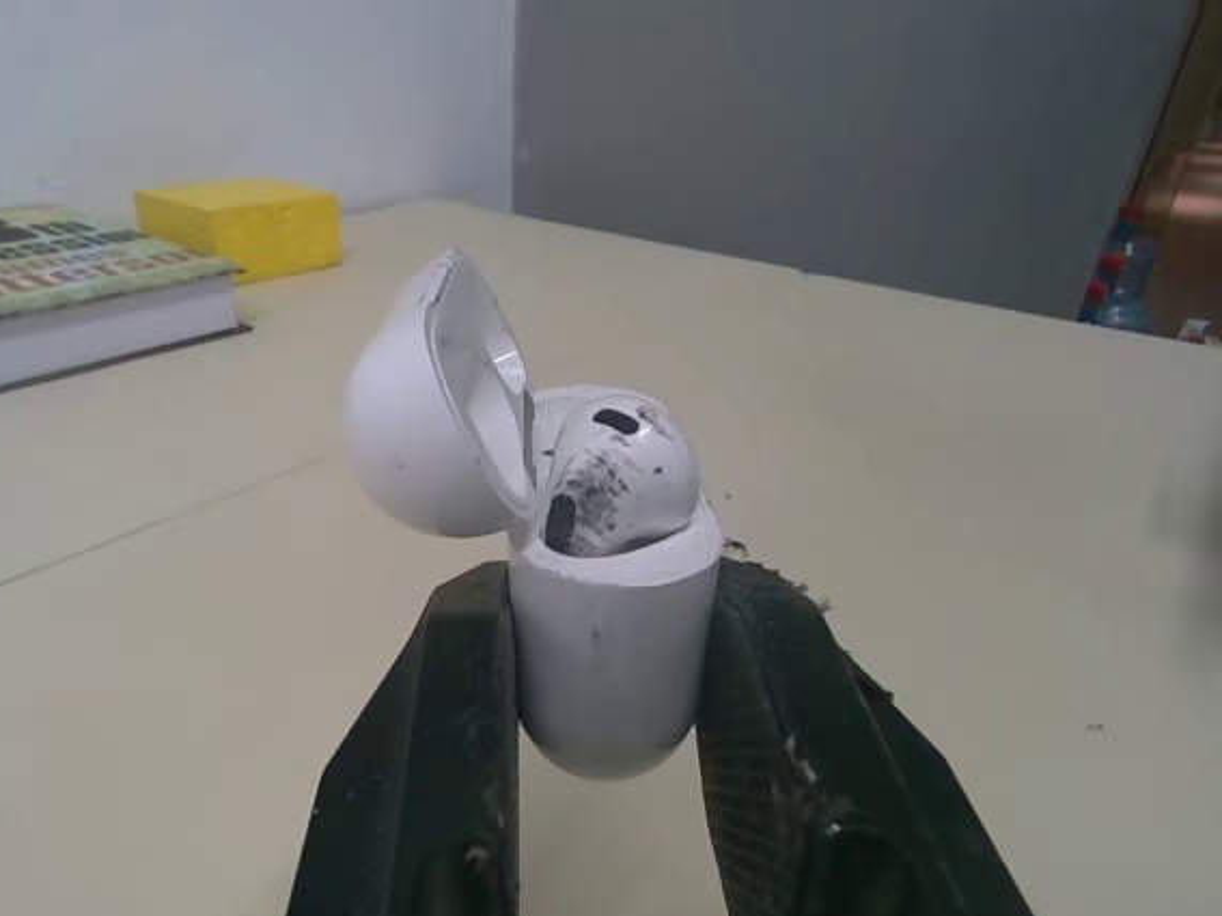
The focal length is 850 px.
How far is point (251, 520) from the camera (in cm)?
29.2
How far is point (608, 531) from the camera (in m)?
0.075
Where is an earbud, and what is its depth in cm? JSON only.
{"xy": [626, 475], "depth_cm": 7.5}
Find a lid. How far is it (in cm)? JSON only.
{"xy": [438, 404], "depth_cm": 7.1}
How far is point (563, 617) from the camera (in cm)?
7.5
